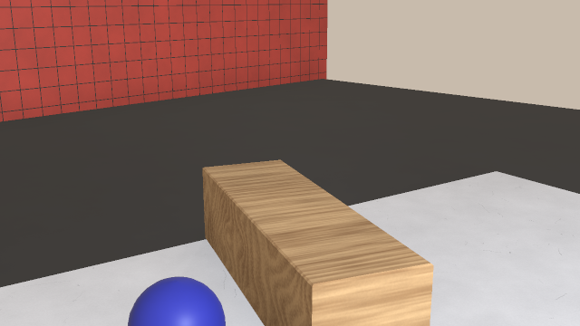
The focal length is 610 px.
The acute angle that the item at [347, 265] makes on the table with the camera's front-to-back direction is 21 degrees.
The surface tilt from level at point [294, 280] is 90 degrees.
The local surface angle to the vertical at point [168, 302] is 54 degrees.
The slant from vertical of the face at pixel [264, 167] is 90 degrees.
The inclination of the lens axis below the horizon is 15 degrees.
